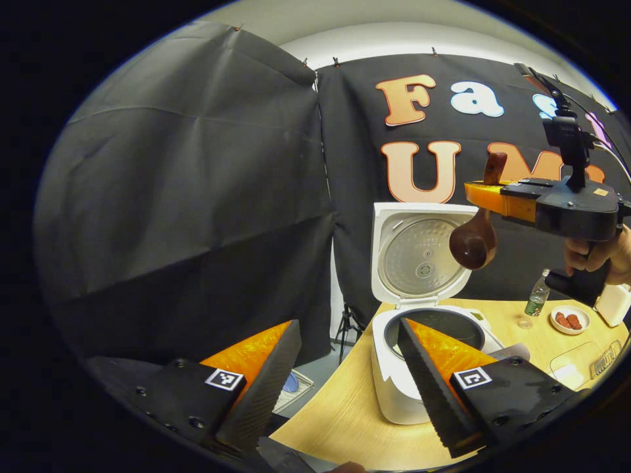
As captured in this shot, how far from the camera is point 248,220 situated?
1.942 ft

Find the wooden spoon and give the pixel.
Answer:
(474,240)

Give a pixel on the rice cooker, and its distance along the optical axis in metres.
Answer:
(396, 383), 0.187 metres

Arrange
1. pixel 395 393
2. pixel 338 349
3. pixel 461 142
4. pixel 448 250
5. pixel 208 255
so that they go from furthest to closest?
1. pixel 338 349
2. pixel 461 142
3. pixel 208 255
4. pixel 448 250
5. pixel 395 393

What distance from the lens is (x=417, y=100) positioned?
26.05 inches

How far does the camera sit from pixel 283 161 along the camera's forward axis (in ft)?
2.357

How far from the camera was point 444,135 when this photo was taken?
639mm

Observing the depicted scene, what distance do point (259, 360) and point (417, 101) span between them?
1.053m

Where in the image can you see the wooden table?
(346, 414)

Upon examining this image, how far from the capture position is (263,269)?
2.160 ft

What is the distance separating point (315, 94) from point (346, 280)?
1187mm

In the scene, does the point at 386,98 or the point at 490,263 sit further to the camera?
the point at 386,98

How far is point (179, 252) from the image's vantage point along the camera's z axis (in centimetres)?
41.2

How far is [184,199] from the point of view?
1.377 feet

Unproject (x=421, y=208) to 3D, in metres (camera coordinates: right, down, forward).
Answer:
(0.191, -0.059, 0.343)

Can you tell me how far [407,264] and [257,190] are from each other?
485mm

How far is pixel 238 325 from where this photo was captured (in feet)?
1.855

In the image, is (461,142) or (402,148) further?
(402,148)

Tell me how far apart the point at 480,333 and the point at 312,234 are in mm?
744

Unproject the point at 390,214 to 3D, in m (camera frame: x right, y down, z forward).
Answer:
(0.132, -0.045, 0.353)
